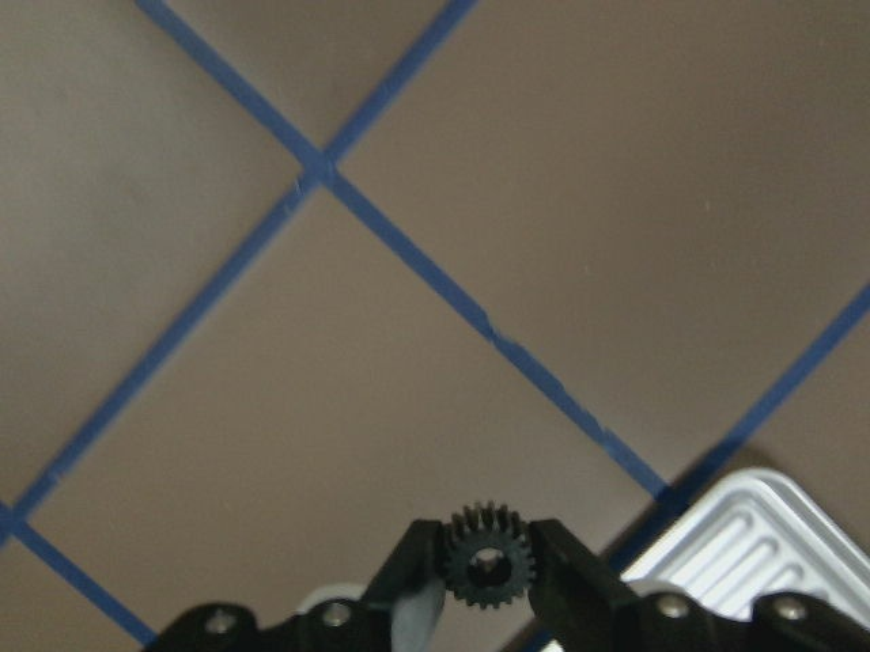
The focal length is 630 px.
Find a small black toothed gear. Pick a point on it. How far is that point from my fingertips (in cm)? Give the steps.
Where the fingertips would meet: at (484, 553), depth ≈ 16.0 cm
Small black toothed gear: at (491, 563), depth ≈ 14.3 cm
Ahead = object depth - fingertip depth = 14.3 - 16.0 = -1.7 cm
Right of the fingertips ≈ 0.0 cm
Down from the fingertips ≈ -0.4 cm
Total distance = √(ahead² + right² + down²) = √((-1.7)² + 0.0² + (-0.4)²) = 1.7 cm
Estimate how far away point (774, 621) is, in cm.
9.9
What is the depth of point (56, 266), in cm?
30.9
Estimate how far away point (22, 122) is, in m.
0.300
